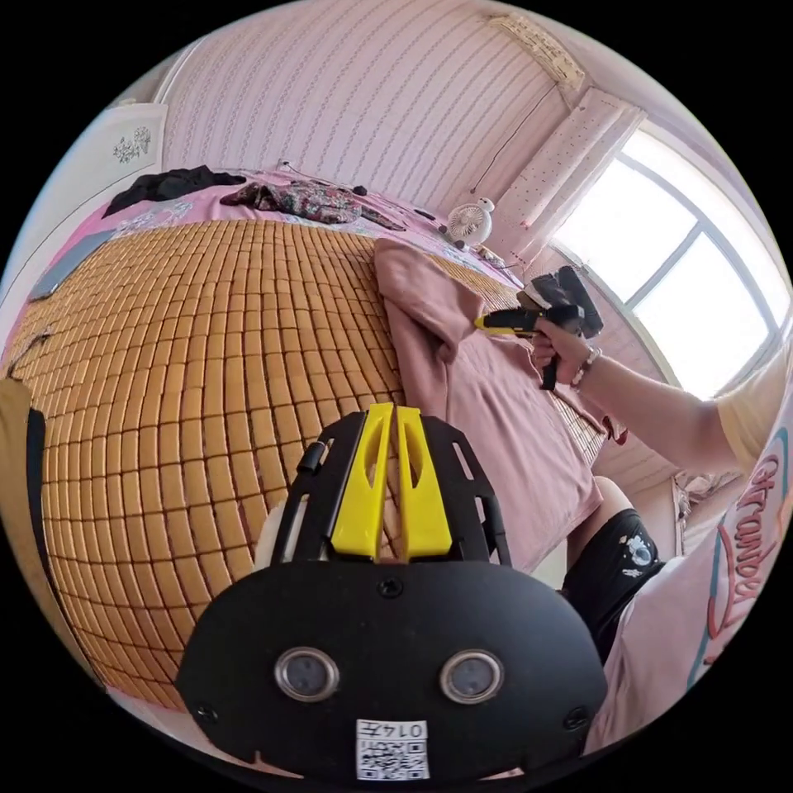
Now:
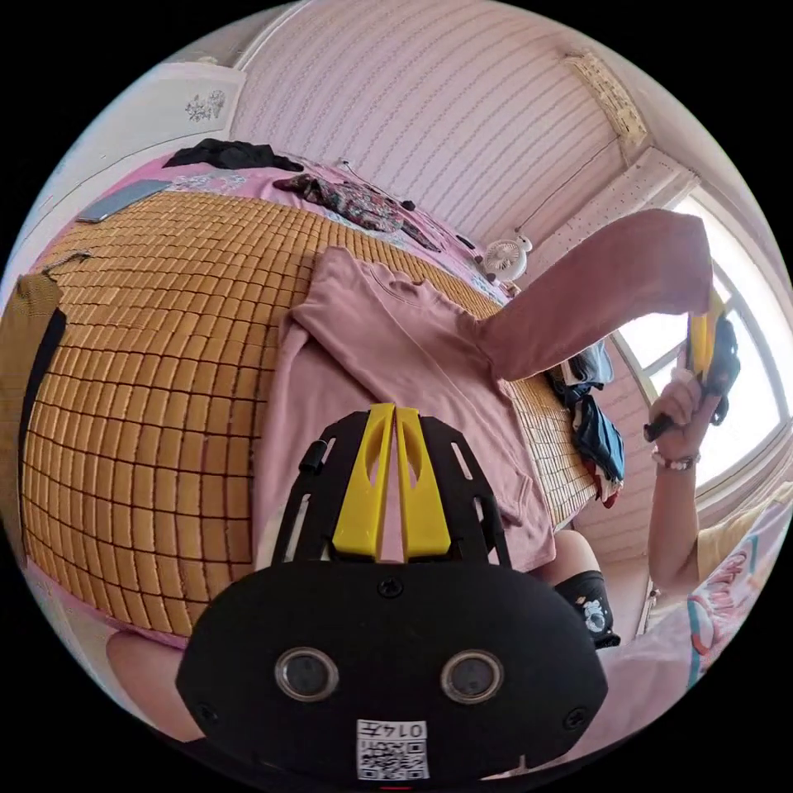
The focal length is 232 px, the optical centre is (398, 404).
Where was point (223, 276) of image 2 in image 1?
[197, 312]
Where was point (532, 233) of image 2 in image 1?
[487, 191]
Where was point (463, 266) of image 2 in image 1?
[430, 239]
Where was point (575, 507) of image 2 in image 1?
[594, 452]
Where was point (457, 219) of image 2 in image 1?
[410, 193]
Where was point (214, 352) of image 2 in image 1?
[214, 402]
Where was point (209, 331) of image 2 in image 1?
[201, 380]
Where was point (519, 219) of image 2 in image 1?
[473, 180]
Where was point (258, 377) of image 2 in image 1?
[274, 417]
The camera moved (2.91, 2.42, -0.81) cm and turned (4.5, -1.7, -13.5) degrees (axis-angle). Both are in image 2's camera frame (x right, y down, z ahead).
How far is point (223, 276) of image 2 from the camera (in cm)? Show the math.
Match in image 1: (197, 312)
Lens distortion: too large to triangulate
Depth by eye ≈ 23.4 cm
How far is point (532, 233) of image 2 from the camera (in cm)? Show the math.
Match in image 1: (487, 191)
Lens distortion: too large to triangulate
Depth by eye ≈ 140.7 cm
